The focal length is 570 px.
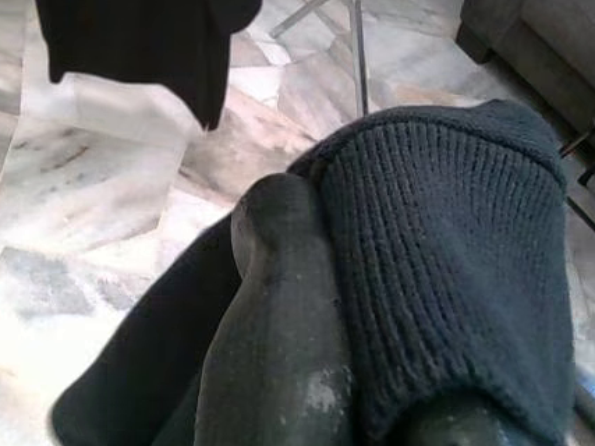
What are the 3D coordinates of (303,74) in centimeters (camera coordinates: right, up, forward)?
(1.6, 38.6, 146.5)

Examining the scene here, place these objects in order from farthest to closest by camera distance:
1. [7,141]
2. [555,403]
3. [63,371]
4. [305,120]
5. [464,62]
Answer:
[464,62] → [305,120] → [7,141] → [63,371] → [555,403]

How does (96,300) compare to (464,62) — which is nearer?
(96,300)

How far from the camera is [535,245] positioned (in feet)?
0.276

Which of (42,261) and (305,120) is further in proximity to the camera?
(305,120)

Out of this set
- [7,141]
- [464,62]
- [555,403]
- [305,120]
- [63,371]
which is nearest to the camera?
[555,403]

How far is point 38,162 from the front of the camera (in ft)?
3.584

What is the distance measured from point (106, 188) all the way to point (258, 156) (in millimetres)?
334

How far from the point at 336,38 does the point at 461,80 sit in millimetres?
388

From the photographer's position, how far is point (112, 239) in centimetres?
104.2

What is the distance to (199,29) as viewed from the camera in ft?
2.950

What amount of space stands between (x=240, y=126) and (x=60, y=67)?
1.330 feet

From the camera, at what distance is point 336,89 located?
4.817 feet

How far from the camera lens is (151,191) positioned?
3.691ft

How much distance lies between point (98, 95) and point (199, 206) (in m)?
0.360

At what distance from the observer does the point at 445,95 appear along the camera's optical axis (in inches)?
62.42

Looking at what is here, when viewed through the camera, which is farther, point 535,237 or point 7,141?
point 7,141

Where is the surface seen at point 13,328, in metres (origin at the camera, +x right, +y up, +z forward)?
(-0.446, -0.164, 0.906)

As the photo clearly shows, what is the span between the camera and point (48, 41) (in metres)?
1.006

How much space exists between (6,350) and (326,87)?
3.126 feet

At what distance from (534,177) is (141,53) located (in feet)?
3.299

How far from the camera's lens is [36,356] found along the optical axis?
893 mm

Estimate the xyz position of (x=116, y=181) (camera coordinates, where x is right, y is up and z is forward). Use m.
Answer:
(-0.354, 0.081, 1.116)
